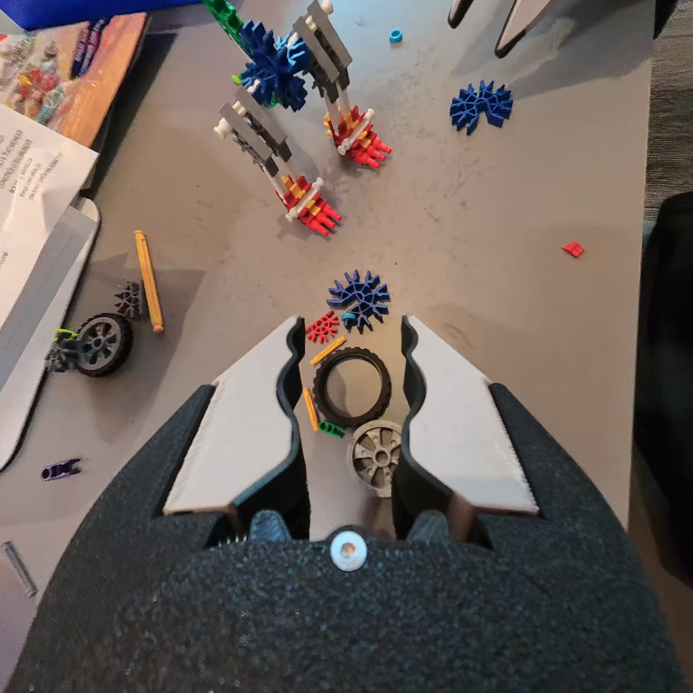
**Is point (413, 464) located more distant from the camera compared to point (562, 128)? Answer yes or no.**
No

**Between point (548, 561) and point (199, 275), which is at greater depth?**
Point (199, 275) is further away.

**Give an estimate of the distance between point (548, 561) and point (413, 464). Roughly is fine.**
approx 3 centimeters

**Estimate, in the real 3D scene, the distance from point (149, 153) to point (562, 128). Roughly is fine.**
I get 31 centimeters.

**How far does point (395, 91) lie from the point of view of this shot? Roughly is fine.**
Close to 23 centimeters.

